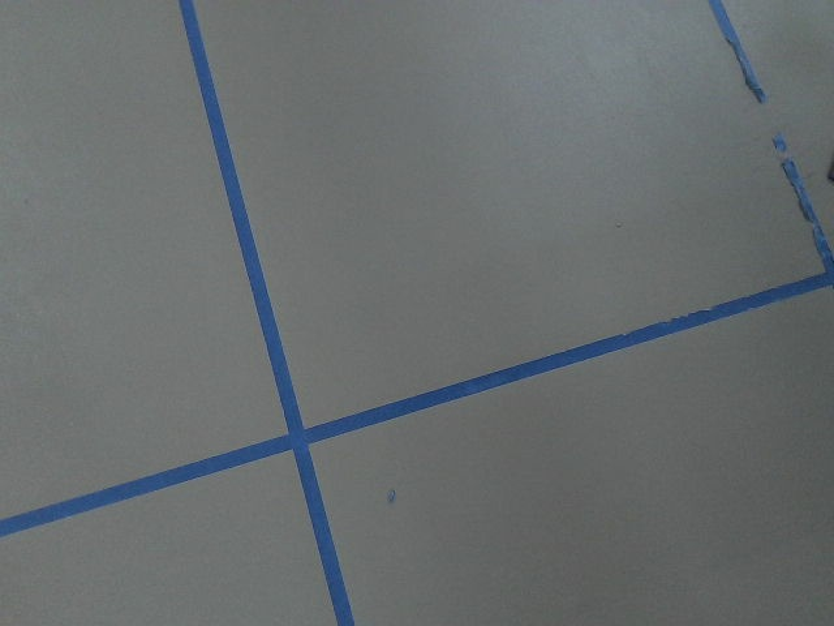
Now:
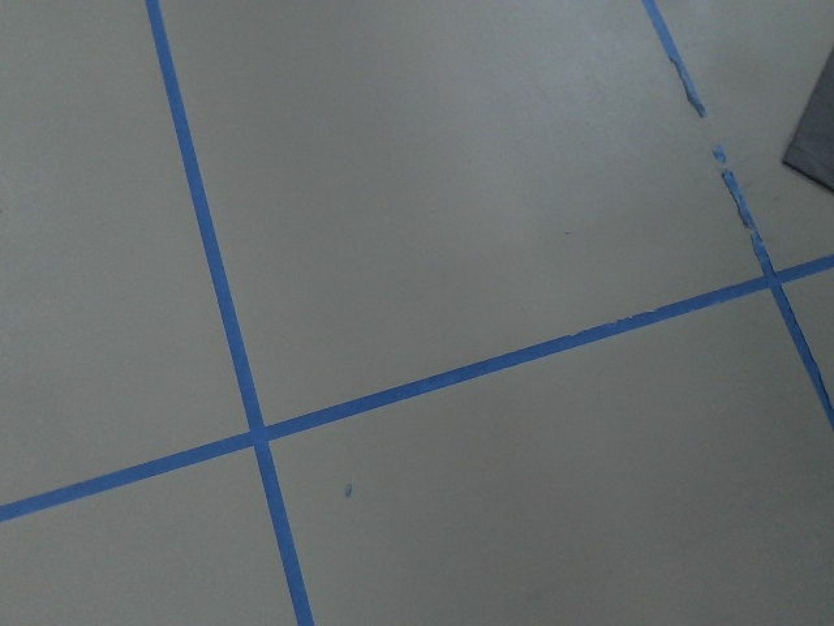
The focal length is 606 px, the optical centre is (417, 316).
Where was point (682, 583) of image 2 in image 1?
[738, 594]
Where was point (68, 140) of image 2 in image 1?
[95, 127]
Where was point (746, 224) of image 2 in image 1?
[807, 218]
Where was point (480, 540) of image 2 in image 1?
[528, 549]
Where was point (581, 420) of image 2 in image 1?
[634, 424]
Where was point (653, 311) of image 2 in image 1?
[709, 309]
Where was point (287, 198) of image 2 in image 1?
[324, 189]
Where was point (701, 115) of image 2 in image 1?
[761, 100]
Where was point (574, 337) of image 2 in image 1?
[626, 336]
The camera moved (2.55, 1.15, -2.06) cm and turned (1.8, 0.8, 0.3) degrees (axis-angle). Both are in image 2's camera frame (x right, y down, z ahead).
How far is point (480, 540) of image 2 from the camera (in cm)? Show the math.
Same point in image 1: (528, 549)
Lens distortion: small
With the camera's turn undone = (528, 549) rotated by (-1.8, -0.8, -0.3) degrees = (522, 570)
Parallax in x = 522 − 480 = 42 px
Pixels from centre = 522 − 417 = 105 px
Depth = (focal length × move right − pixels from centre × move ahead) / parallax = (606 × 2.55 − 105 × (-2.06)) / 42 = (1545.3 − (-216.3)) / 42 = 1761.6 / 42 = 41.9 cm
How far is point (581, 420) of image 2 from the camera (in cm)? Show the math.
Same point in image 1: (634, 424)
Lens distortion: small
With the camera's turn undone = (634, 424) rotated by (-1.8, -0.8, -0.3) degrees = (626, 442)
Parallax in x = 626 − 581 = 45 px
Pixels from centre = 626 − 417 = 209 px
Depth = (focal length × move right − pixels from centre × move ahead) / parallax = (606 × 2.55 − 209 × (-2.06)) / 45 = (1545.3 − (-430.54)) / 45 = 1975.84 / 45 = 43.9 cm
